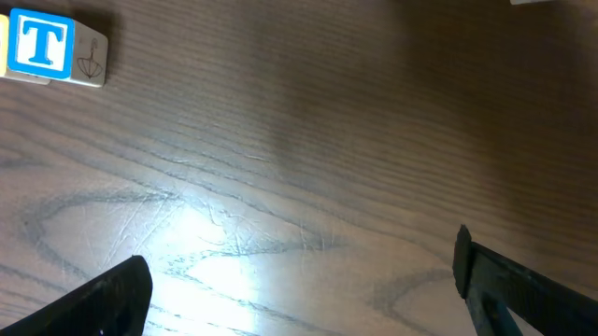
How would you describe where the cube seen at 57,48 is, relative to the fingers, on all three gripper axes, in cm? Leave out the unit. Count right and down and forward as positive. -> -11.8, -6.3, 8.6
